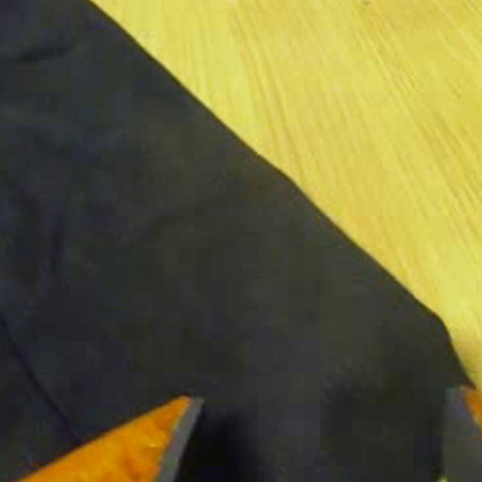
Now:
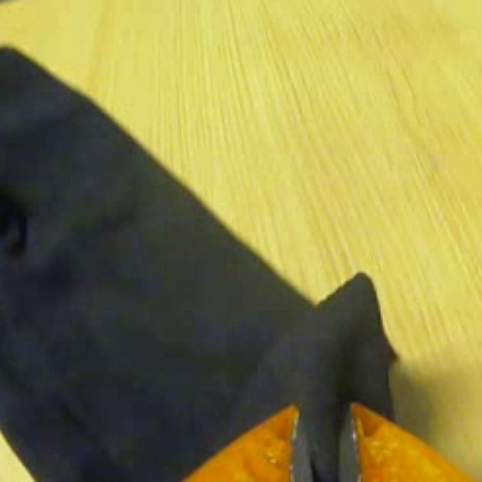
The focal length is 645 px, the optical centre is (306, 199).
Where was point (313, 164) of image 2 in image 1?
[243, 2]
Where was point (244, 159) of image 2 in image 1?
[178, 0]
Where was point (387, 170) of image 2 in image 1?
[315, 4]
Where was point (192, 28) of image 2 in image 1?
out of view
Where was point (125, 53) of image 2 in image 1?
out of view
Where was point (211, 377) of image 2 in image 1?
[112, 157]
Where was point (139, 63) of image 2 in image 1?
out of view
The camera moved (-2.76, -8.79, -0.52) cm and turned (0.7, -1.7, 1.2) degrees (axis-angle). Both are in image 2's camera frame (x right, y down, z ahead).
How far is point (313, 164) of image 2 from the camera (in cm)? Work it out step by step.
Same point in image 1: (243, 2)
Lens distortion: too large to triangulate
Depth by eye ≈ 31.5 cm
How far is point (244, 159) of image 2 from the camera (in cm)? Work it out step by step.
Same point in image 1: (178, 0)
Lens distortion: too large to triangulate
Depth by eye ≈ 32.2 cm
